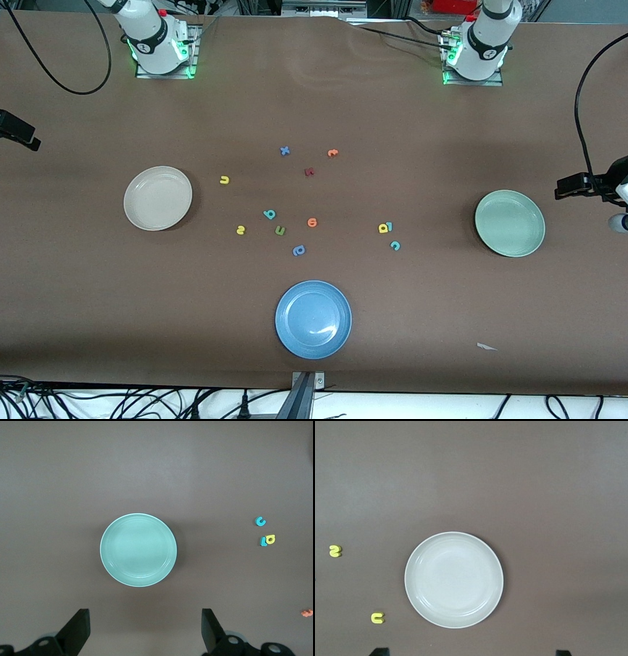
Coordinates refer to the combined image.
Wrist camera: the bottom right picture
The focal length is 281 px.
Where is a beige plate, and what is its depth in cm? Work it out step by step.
Location: (454, 580)
Endpoints: (404, 580), (503, 580)
Size in pixels = 503 - 404 = 99 px
Actual size ~ 20.0 cm
Depth = focal length * actual size / size in pixels = 281 * 20.0 / 99 = 56.8 cm
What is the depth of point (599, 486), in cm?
55.0
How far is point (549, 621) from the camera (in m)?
0.594
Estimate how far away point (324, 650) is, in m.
0.620
